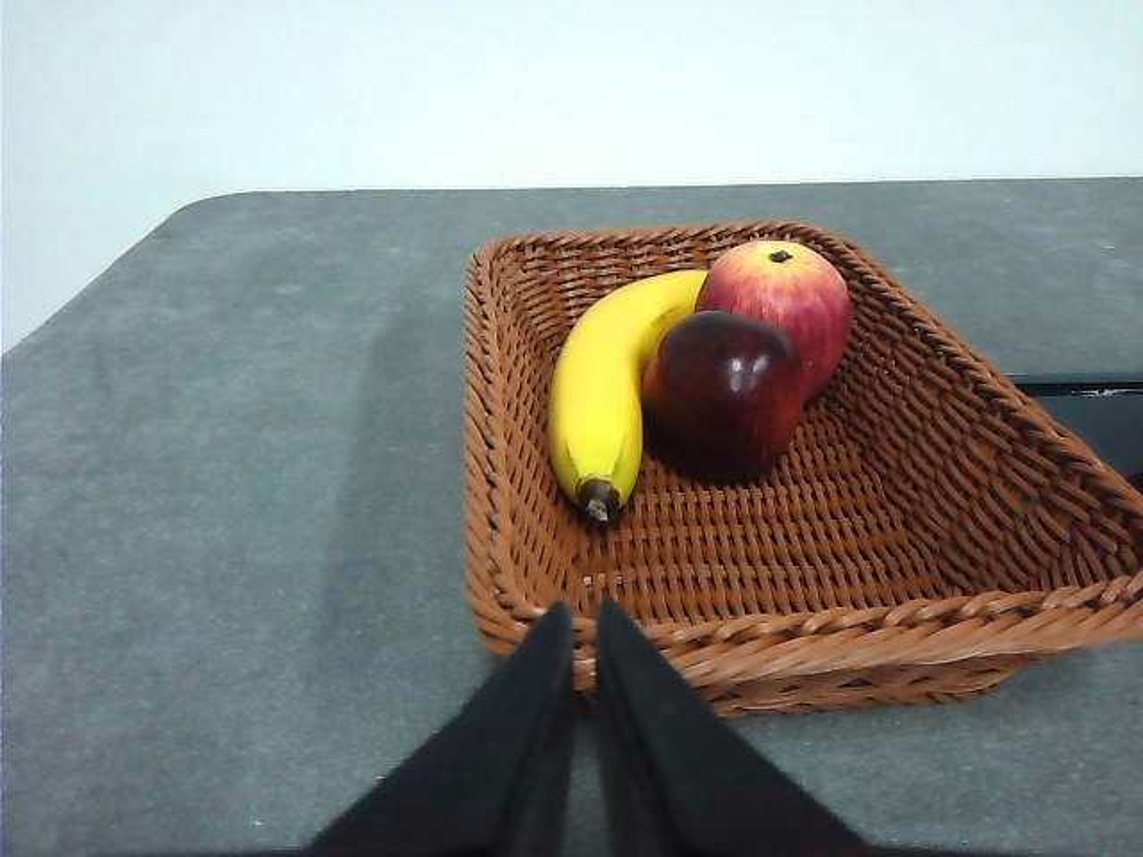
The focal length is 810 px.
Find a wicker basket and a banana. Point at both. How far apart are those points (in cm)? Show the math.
Wicker basket: pixel (938, 540), depth ~ 29.0 cm
Banana: pixel (593, 406), depth ~ 30.6 cm
Offset across the image ~ 13.2 cm
Depth offset = 30.6 - 29.0 = 1.6 cm
Straight-line distance = sqrt(offset across the image**2 + depth offset**2) = sqrt(13.2**2 + 1.6**2) = 13.3 cm
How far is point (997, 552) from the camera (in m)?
0.266
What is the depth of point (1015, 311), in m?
0.495
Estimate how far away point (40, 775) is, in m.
0.229
